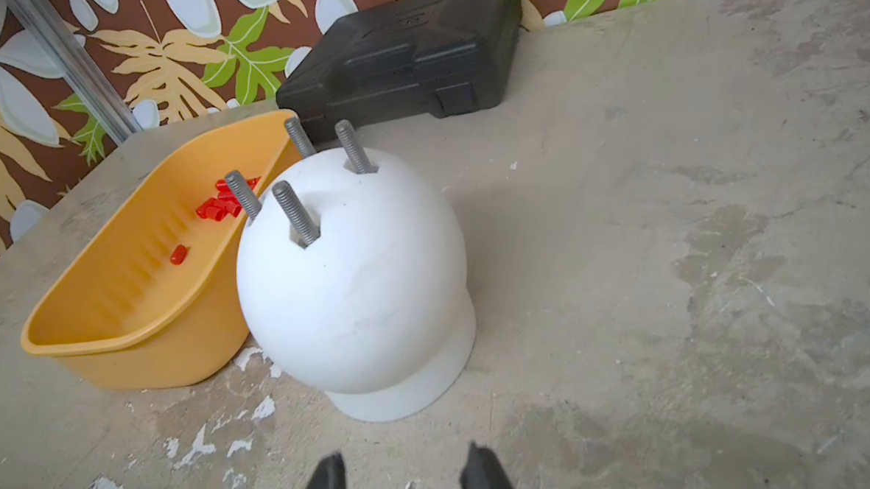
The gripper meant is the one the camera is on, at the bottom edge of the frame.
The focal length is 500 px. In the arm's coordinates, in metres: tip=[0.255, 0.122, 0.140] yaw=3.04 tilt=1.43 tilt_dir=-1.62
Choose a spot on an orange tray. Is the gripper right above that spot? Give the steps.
Orange tray: pixel (157, 342)
Where the gripper would land: below the picture
Error right in the picture: about -0.189 m
Error up in the picture: about 0.146 m
Picture right, in the arm's axes = (cos(yaw), sin(yaw)) = (cos(3.04), sin(3.04)) = (-0.995, 0.101)
Picture up, in the arm's axes = (-sin(yaw), cos(yaw)) = (-0.101, -0.995)
Move = error right * picture right + error up * picture up = -0.189 * (-0.995, 0.101) + 0.146 * (-0.101, -0.995) = (0.173, -0.164) m
New position = tip + move = (0.255, 0.122) + (0.173, -0.164) = (0.428, -0.042) m
Length of the move = sqrt(0.173^2 + (-0.164)^2) = 0.238 m
Lined up (within 0.02 m)? 0.238 >= 0.02, so no
